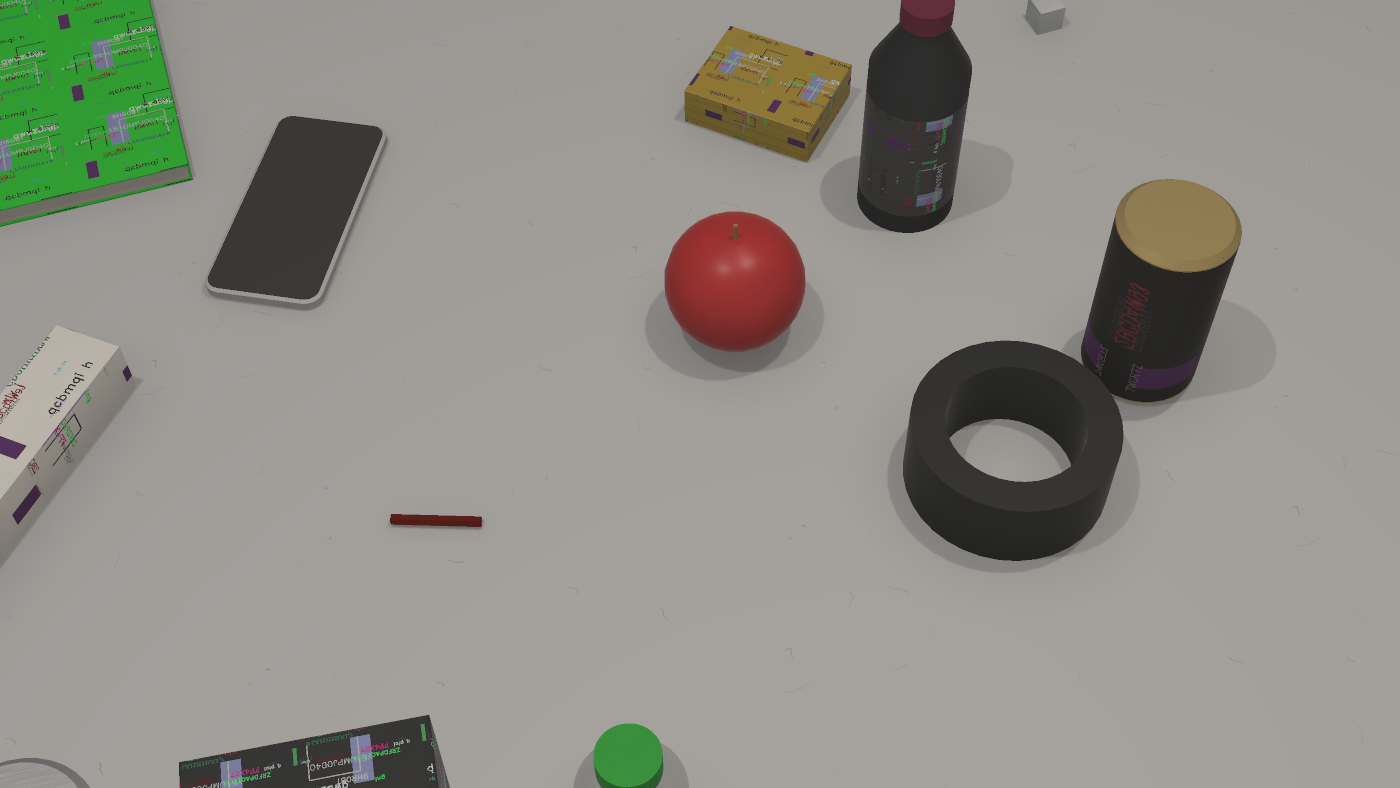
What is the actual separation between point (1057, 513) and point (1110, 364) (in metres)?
0.119

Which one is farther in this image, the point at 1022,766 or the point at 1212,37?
the point at 1212,37

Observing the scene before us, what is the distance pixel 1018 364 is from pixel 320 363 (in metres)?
0.402

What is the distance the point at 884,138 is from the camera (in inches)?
40.94

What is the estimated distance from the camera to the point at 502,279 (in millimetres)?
1075

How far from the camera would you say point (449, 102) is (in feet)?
3.834

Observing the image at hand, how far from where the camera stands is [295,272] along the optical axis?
106.9 cm

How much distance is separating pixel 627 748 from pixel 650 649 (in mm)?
157

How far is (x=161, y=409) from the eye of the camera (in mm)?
1018

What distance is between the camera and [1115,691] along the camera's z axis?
904 millimetres

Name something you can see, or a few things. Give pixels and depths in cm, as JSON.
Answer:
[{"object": "block", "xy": [1045, 15], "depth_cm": 119.0}]

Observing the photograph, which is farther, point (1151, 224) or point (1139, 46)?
point (1139, 46)

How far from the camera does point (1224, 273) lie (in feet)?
3.064

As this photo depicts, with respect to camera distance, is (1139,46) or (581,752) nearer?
(581,752)

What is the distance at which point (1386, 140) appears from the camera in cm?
113.9

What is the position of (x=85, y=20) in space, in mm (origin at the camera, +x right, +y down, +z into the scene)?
(-416, -253, 1200)

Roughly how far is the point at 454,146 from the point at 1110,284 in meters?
0.435

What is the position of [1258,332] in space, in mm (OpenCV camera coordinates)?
(329, -36, 1045)
